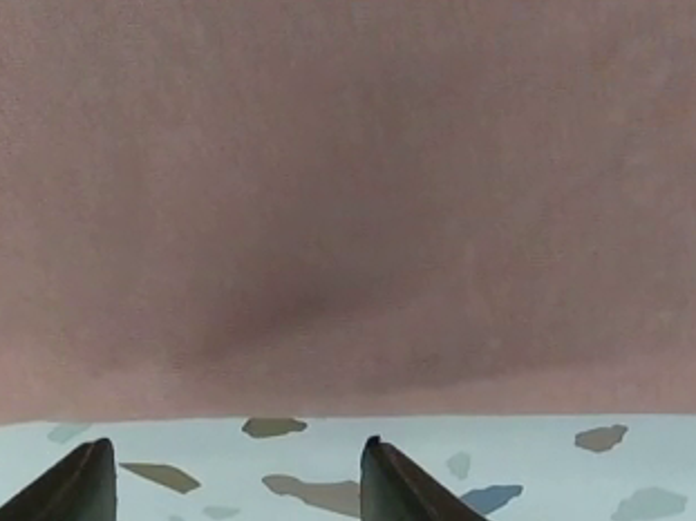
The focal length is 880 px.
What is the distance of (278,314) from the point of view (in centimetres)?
16.5

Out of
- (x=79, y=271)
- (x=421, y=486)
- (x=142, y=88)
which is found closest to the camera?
(x=421, y=486)

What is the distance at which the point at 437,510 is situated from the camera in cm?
10.8

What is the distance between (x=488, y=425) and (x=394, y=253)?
4.8 centimetres

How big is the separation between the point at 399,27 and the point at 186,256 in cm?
5.4

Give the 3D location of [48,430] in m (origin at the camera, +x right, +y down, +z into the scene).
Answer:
(-0.066, 0.037, 0.186)

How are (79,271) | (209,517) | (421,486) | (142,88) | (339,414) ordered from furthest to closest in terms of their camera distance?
1. (209,517)
2. (339,414)
3. (79,271)
4. (142,88)
5. (421,486)

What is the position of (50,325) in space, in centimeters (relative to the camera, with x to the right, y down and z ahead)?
(-5.8, 1.3, 16.7)

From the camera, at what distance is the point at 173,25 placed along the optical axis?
5.24 inches

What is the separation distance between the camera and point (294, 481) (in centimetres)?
19.4

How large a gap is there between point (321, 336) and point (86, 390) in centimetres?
5.2

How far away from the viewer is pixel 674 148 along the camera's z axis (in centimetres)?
14.5

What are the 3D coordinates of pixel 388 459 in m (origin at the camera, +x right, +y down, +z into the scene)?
(0.006, 0.030, 0.132)

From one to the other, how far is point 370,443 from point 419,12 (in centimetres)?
7.1

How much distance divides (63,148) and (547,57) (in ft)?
0.253

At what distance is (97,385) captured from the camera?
17.7 cm

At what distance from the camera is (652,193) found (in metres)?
0.149

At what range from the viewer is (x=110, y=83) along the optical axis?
13.8cm

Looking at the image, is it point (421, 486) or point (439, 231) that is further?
point (439, 231)

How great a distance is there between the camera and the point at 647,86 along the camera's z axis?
0.454 ft

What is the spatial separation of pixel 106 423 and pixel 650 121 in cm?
12.0

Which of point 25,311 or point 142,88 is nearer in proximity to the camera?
point 142,88

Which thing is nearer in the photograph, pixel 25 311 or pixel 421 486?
pixel 421 486
